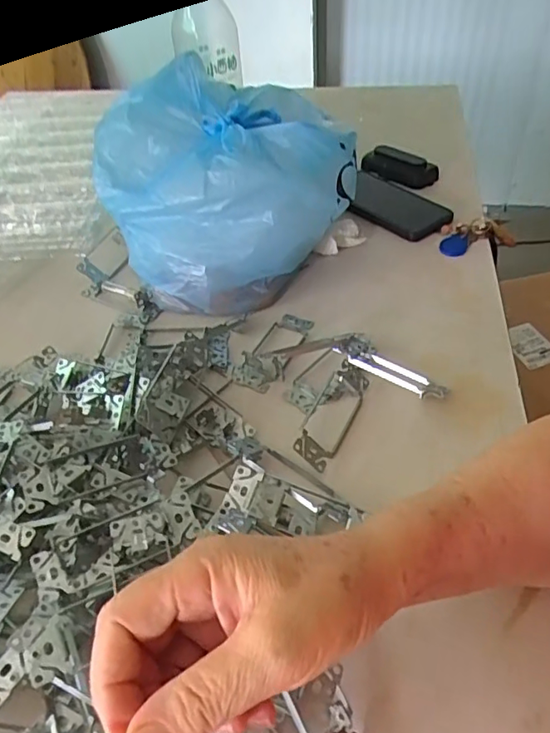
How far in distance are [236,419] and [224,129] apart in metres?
0.31

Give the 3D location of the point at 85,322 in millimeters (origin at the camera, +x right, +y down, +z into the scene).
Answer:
(-223, -51, 630)

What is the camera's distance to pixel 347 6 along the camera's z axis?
200.1cm

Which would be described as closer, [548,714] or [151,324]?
[548,714]

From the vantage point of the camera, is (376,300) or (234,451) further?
(376,300)

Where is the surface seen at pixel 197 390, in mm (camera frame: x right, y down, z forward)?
(-70, 21, 484)

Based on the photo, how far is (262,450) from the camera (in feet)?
1.42

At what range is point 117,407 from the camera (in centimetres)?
43.2

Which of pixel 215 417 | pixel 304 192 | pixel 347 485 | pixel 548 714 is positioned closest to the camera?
pixel 548 714

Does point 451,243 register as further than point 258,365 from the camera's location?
Yes

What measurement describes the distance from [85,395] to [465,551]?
1.052 feet

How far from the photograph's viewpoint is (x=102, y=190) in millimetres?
548

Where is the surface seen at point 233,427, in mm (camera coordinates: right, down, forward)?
(-35, 52, 452)

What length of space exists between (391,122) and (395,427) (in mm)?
806

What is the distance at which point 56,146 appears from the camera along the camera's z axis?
778 millimetres

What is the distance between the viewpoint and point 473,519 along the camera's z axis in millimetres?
290

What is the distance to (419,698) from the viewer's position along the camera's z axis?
0.32m

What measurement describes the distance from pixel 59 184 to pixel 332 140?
371 millimetres

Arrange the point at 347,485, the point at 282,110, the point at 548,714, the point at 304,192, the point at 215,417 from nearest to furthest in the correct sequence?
the point at 548,714 < the point at 347,485 < the point at 215,417 < the point at 304,192 < the point at 282,110

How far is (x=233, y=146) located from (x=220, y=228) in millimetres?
82

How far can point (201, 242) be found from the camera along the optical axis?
529 millimetres

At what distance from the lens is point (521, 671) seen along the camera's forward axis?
319 mm

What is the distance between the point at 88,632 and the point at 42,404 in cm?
21.0
